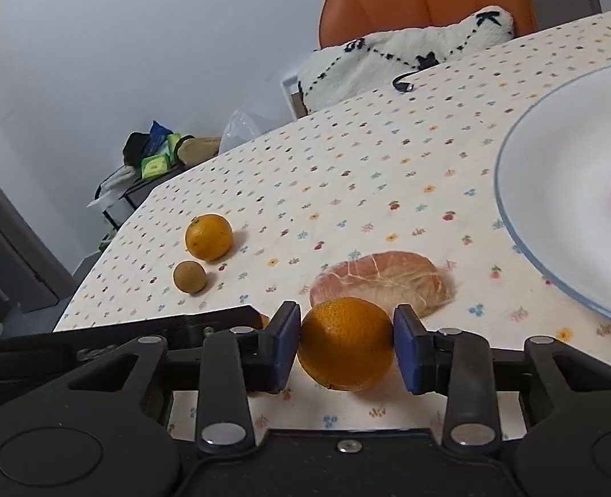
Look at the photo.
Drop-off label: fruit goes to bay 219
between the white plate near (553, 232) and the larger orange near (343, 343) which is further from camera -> the white plate
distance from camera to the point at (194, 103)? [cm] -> 172.8 centimeters
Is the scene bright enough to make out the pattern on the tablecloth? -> Yes, the light is bright enough to show the small printed pattern clearly.
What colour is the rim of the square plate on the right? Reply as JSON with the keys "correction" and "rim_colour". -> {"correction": "The plate is round, not square", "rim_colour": "blue"}
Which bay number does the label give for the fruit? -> Bay 219
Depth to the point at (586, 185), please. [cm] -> 17.7 centimeters
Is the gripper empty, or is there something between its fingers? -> It has a round orange fruit between its fingers.
